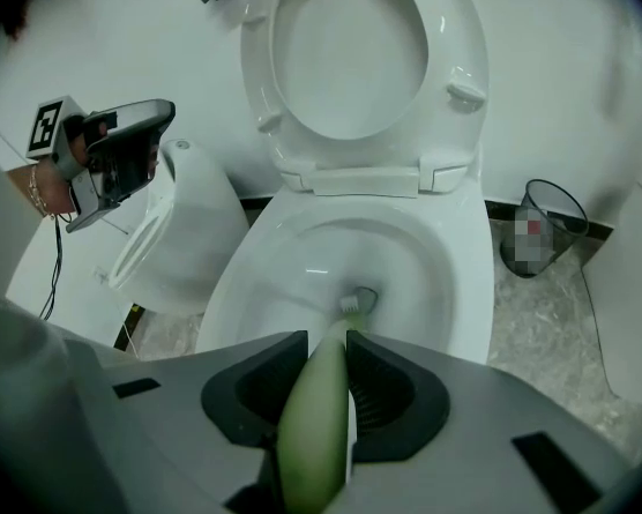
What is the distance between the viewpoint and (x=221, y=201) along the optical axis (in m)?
0.620

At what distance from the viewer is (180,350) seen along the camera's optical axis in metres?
0.655

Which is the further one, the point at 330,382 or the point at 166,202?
the point at 166,202

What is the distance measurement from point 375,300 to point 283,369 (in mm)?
353

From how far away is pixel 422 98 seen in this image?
14.0 centimetres

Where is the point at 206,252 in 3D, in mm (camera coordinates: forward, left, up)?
(599, 436, 13)

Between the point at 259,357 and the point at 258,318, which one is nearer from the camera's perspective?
the point at 259,357

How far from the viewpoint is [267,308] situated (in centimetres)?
27.1

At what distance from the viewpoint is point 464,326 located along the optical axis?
5.15 inches

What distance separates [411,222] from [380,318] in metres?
0.225

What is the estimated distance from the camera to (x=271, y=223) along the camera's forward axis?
0.298 meters

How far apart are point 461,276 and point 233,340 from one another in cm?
28.7

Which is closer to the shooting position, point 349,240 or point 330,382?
point 330,382

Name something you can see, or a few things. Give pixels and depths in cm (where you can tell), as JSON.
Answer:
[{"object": "white wall", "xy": [568, 68]}, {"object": "toilet bowl", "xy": [477, 288], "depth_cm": 14.3}, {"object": "toilet brush", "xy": [314, 425]}]

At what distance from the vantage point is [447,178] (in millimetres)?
193

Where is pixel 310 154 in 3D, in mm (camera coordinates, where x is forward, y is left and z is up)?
(270, 20, 175)

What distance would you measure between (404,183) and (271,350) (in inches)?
9.90

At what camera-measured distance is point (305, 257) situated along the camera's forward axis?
327 mm
